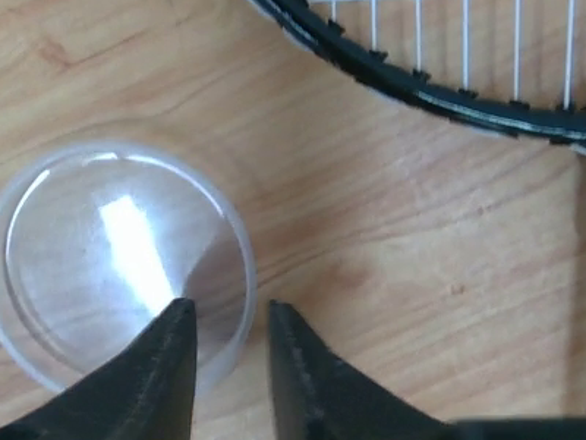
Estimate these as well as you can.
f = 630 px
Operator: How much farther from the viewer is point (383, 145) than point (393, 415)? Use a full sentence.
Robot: With point (393, 415) set to zero depth, point (383, 145) sits at 6.1 centimeters.
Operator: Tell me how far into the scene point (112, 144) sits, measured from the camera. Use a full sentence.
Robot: The depth at point (112, 144) is 14.1 centimeters.
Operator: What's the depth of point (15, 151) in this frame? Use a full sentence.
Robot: Measured from the camera, point (15, 151) is 14.2 centimeters away.
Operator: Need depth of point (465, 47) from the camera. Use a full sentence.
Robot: From the lens, point (465, 47) is about 13.0 centimeters away.
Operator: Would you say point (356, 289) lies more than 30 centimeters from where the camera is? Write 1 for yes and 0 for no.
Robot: 0
